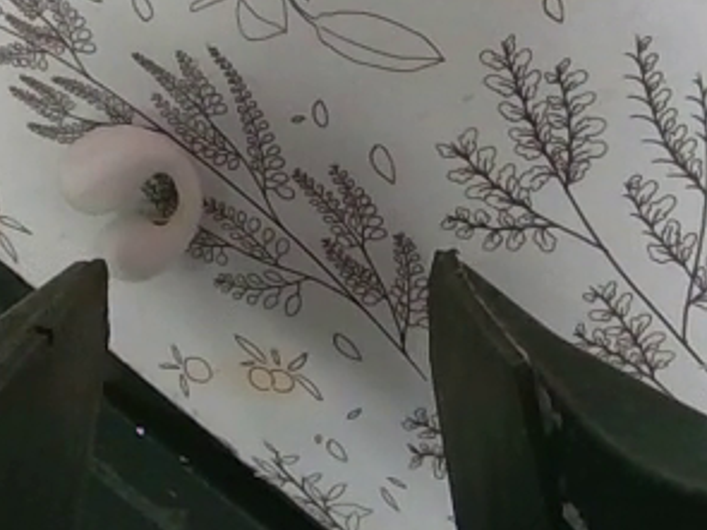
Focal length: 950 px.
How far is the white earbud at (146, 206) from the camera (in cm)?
17.2
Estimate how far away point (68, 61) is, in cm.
16.4
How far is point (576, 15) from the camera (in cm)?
13.9
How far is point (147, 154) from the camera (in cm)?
16.7
